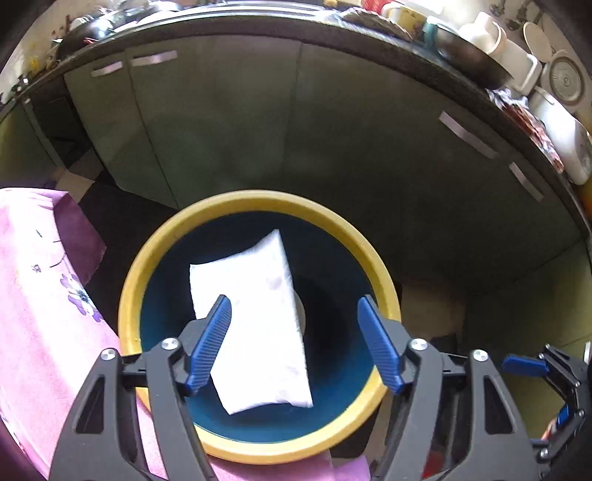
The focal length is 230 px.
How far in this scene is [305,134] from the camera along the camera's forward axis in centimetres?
40.2

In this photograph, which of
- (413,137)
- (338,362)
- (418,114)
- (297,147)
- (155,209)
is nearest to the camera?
(338,362)

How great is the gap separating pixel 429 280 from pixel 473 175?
0.517 metres

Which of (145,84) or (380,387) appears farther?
(145,84)

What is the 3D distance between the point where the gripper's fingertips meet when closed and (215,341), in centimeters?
5.3

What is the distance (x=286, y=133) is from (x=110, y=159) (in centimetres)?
78.7

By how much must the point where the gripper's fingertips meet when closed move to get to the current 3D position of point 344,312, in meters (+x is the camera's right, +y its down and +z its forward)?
(0.055, 0.040, 0.102)

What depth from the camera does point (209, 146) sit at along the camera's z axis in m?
0.496

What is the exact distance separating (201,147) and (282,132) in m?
0.230

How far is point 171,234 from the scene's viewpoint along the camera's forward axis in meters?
0.182

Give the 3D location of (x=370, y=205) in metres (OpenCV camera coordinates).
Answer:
(0.183, -0.088, 0.519)

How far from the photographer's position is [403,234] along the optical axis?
22.37 inches

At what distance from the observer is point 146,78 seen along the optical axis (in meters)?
0.332

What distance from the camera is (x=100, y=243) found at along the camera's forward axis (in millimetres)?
400

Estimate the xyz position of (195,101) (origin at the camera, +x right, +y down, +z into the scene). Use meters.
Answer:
(-0.208, -0.299, 0.382)

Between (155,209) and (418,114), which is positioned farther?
(155,209)

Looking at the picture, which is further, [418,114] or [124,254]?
[124,254]

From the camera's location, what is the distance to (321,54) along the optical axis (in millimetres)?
254

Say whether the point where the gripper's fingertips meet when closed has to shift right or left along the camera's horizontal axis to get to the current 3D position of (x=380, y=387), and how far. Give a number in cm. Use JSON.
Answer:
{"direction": "right", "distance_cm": 6.7}

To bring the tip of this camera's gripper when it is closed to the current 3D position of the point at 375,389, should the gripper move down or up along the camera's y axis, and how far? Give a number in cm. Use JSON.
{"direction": "down", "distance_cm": 7.8}

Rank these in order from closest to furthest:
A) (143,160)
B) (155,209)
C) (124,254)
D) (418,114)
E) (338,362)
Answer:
(338,362) → (418,114) → (143,160) → (124,254) → (155,209)

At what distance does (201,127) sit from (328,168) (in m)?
0.306

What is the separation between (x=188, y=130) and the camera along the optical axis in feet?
1.512

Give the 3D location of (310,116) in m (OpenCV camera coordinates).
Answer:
(0.030, -0.225, 0.363)

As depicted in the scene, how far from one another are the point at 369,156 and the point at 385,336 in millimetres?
391

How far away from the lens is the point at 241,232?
0.228 m

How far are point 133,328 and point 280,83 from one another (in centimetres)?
39.7
